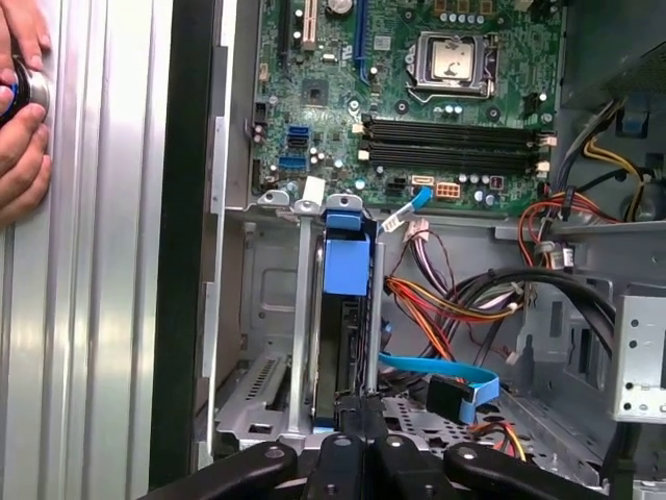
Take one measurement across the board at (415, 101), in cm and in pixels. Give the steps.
Physical span ≈ 24.5 cm
Opposite edges: (256, 92), (554, 110)
Span in pixels = √((554 − 256)² + (110 − 92)²) = 299 px
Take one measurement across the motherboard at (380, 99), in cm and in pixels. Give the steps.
Physical span ≈ 24.5 cm
Opposite edges: (256, 93), (554, 109)
Span in pixels = √((554 − 256)² + (109 − 93)²) = 298 px
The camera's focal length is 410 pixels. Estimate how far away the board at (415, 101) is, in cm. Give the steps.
Distance from the camera = focal length × physical span ÷ span in pixels = 410 × 24.5 ÷ 299 = 33.6 cm
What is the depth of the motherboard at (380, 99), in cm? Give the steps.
Distance from the camera = focal length × physical span ÷ span in pixels = 410 × 24.5 ÷ 298 = 33.7 cm
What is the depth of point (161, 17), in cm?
35.3
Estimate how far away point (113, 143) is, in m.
0.36
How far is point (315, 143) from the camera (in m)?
0.34
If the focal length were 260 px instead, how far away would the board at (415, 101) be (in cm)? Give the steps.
Distance from the camera = focal length × physical span ÷ span in pixels = 260 × 24.5 ÷ 299 = 21.3 cm
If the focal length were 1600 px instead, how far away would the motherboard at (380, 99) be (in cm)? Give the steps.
Distance from the camera = focal length × physical span ÷ span in pixels = 1600 × 24.5 ÷ 298 = 131.5 cm
